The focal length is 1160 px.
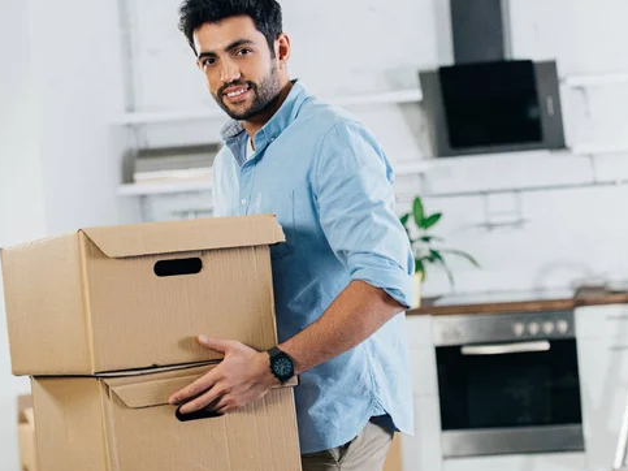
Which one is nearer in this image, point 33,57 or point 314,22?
point 33,57

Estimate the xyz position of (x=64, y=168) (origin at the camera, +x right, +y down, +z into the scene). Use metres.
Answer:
(-0.97, -0.26, 4.54)

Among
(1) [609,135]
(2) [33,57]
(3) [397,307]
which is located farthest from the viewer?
(1) [609,135]

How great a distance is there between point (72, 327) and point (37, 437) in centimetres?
29

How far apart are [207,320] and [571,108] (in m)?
3.86

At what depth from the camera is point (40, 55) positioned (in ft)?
14.4

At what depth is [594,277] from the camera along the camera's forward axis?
5.09 meters

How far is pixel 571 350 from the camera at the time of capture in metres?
4.47

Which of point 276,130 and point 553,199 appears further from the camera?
point 553,199

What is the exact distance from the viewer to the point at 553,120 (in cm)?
494

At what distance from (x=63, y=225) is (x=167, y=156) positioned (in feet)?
2.85

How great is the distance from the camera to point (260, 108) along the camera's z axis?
174 cm

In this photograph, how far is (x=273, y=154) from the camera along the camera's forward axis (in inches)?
67.6

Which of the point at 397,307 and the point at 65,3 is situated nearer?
the point at 397,307

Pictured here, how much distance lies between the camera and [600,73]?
201 inches

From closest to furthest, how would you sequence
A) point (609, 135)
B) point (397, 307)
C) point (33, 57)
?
point (397, 307)
point (33, 57)
point (609, 135)

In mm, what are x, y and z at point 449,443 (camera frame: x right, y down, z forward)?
(528, 809, 4518)

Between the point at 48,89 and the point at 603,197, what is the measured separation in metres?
2.41

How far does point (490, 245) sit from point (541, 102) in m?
0.68

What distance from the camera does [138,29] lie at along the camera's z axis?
17.9ft

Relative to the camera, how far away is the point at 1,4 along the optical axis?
13.7 ft

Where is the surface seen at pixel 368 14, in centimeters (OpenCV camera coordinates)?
(25, -100, 525)

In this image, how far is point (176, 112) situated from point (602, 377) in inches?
85.7
